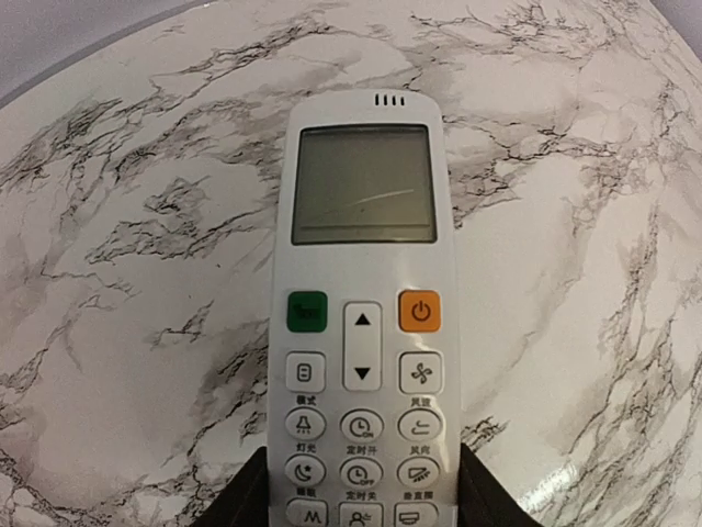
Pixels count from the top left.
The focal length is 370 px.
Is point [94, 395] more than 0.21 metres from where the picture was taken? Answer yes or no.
No.

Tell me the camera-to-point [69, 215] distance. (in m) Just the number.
0.16

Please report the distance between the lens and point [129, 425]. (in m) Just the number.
0.14

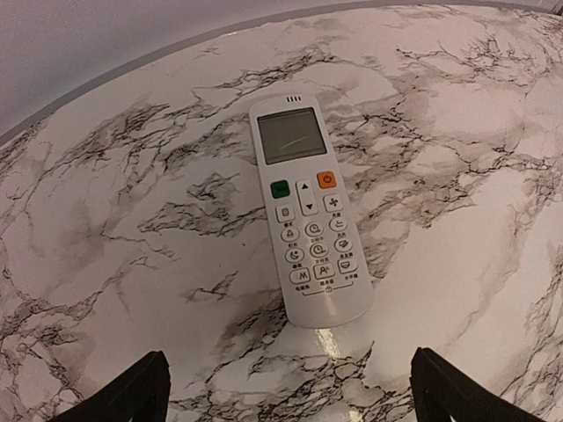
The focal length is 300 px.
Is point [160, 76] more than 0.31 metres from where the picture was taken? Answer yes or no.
No.

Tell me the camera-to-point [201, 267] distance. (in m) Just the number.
0.17

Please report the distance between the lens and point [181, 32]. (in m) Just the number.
0.24

